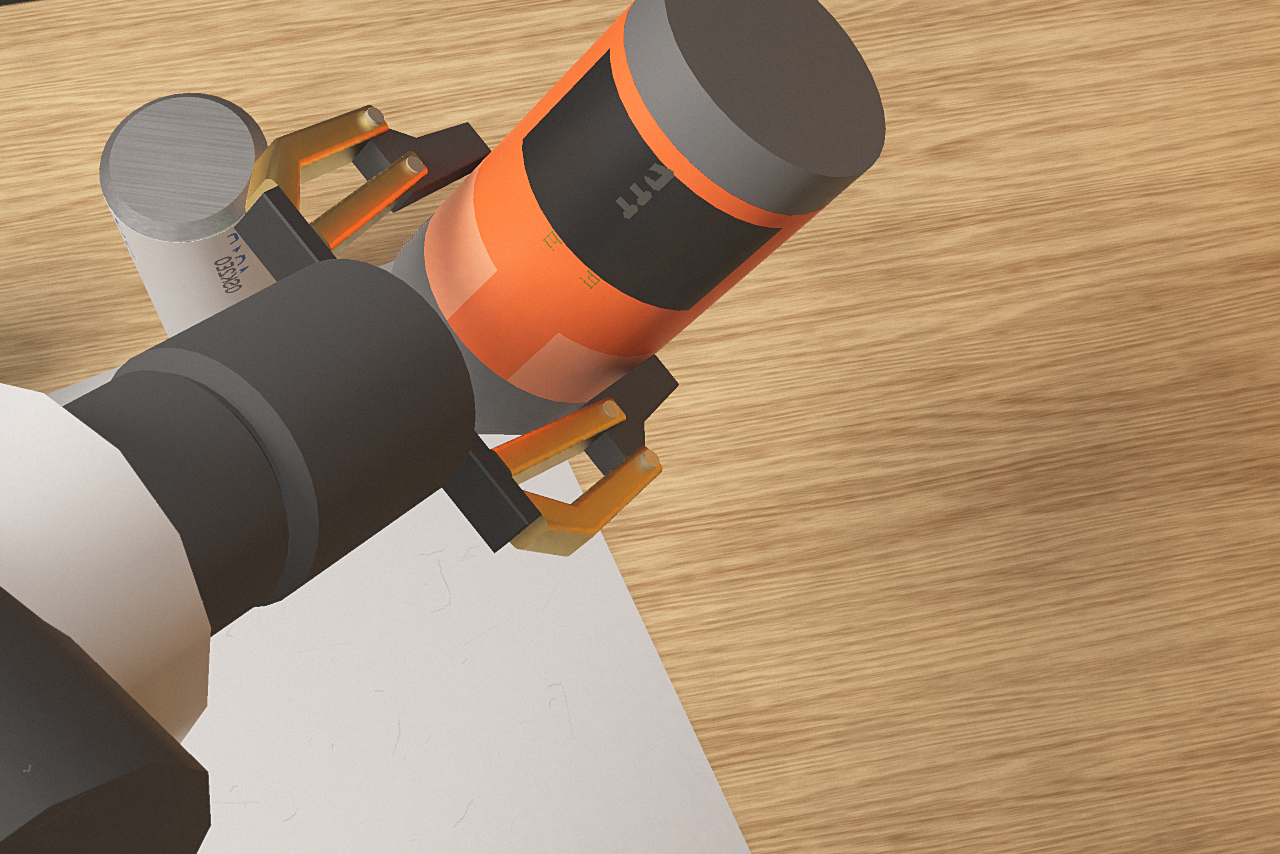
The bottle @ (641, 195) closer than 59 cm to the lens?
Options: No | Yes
Yes
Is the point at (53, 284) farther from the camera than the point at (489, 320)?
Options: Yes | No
Yes
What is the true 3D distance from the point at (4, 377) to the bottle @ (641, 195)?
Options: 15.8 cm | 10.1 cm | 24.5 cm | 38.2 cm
38.2 cm
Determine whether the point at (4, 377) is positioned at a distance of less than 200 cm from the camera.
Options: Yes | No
Yes
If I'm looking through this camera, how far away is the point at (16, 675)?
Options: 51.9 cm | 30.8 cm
30.8 cm
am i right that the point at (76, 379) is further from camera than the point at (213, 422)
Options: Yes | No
Yes
